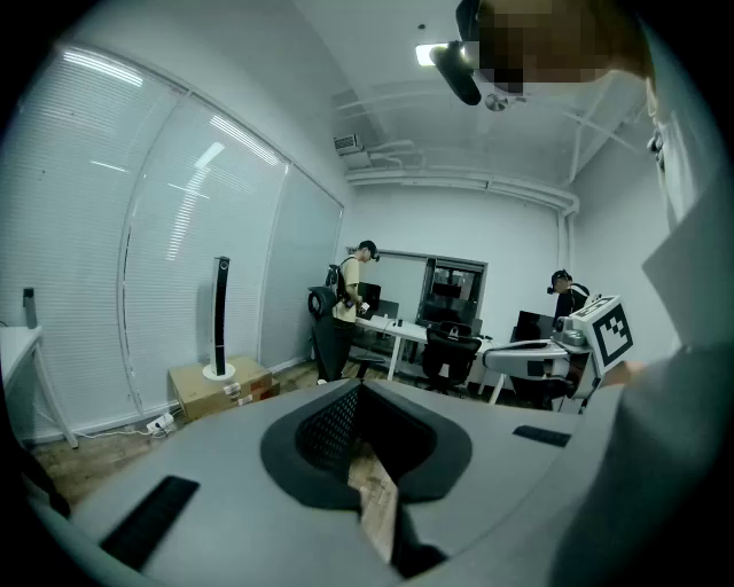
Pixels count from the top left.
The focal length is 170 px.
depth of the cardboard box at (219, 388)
about 2.8 feet

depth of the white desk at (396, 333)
about 6.1 feet

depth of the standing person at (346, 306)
about 6.0 feet

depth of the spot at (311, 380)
about 6.1 feet

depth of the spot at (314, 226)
about 6.8 feet

